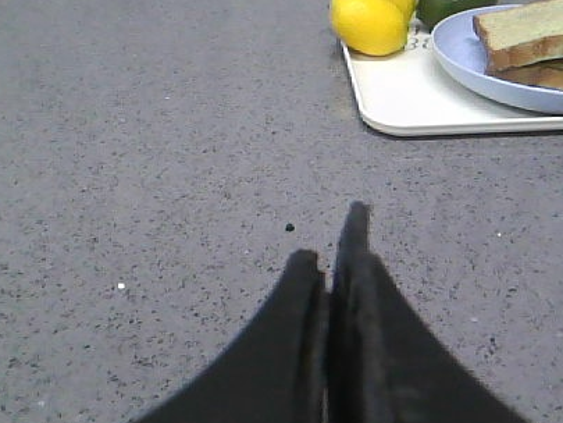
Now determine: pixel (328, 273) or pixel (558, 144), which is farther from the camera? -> I'd go with pixel (558, 144).
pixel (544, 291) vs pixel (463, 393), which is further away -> Probably pixel (544, 291).
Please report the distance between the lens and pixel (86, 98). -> It's about 60 cm away.
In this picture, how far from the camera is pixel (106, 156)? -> Its depth is about 51 cm.
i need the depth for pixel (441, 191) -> That's 46 cm.
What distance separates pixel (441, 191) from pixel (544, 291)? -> Looks like 11 cm.
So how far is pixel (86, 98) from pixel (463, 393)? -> Just about 56 cm.
